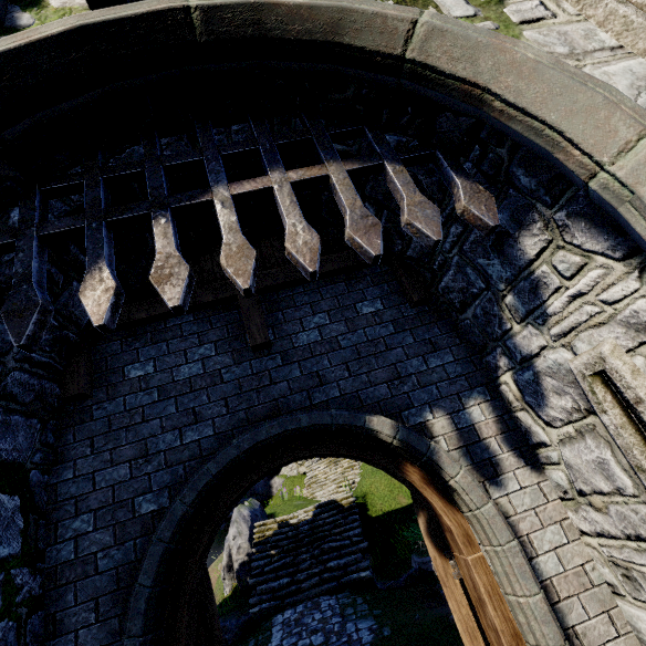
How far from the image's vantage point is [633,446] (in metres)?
2.74

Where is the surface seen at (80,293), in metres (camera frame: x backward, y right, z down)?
(-2.40, -1.69, -0.21)

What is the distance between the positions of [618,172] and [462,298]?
7.33 feet

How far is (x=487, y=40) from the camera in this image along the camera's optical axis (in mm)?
2431

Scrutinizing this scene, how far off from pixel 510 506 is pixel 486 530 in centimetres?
48

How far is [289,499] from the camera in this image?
60.0 feet

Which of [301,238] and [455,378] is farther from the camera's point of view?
[455,378]

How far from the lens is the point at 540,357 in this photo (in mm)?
3466

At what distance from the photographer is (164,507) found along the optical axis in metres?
3.54

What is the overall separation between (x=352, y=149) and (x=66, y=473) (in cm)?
451

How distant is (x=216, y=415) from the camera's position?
3.96 m

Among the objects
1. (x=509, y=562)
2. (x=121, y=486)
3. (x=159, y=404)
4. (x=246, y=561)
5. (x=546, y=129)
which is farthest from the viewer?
(x=246, y=561)

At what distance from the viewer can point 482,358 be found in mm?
4379

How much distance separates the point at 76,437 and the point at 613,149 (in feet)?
17.1

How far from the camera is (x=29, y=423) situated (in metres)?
3.43

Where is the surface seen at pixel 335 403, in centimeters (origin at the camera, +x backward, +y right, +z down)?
(-408, 14, 92)

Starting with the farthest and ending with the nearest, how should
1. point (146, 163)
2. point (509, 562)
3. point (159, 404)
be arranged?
point (159, 404) → point (509, 562) → point (146, 163)

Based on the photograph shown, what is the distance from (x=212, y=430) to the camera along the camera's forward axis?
3885 mm

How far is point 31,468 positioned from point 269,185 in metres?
3.55

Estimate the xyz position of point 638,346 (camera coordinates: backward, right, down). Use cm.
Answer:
(-255, 219, 16)

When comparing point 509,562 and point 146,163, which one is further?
point 509,562

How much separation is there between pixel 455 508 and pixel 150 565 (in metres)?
2.95

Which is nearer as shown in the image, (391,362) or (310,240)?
(310,240)
